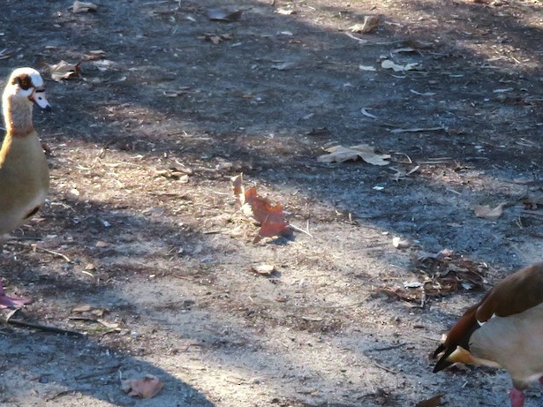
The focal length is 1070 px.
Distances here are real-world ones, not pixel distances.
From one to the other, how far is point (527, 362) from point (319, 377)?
1.02 m

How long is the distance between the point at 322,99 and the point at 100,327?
344 cm

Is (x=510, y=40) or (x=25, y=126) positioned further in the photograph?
(x=510, y=40)

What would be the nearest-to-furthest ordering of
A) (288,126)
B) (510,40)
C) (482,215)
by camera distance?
(482,215) < (288,126) < (510,40)

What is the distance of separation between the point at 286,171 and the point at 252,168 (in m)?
0.23

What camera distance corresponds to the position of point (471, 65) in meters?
8.73

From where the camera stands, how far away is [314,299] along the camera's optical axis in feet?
18.3

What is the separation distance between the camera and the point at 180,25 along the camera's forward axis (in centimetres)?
969

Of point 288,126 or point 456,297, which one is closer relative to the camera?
point 456,297

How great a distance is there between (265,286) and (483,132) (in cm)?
260

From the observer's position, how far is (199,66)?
28.9 feet

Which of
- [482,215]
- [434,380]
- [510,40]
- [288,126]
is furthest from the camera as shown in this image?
[510,40]

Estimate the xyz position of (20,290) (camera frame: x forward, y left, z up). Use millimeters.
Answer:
(5632, 1321, -456)

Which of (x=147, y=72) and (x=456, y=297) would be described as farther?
(x=147, y=72)

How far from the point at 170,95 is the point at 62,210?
1980mm

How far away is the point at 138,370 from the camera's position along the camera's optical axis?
16.1 feet

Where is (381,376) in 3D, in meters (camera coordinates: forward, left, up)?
(4.90, -0.51, -0.80)

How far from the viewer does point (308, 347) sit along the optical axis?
16.8 ft

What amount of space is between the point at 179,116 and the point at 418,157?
5.99 feet

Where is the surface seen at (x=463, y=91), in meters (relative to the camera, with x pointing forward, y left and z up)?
(8.27, -1.48, 0.86)

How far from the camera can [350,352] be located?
16.7 feet

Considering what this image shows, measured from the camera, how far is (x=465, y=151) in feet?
23.9

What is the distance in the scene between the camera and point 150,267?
5856mm
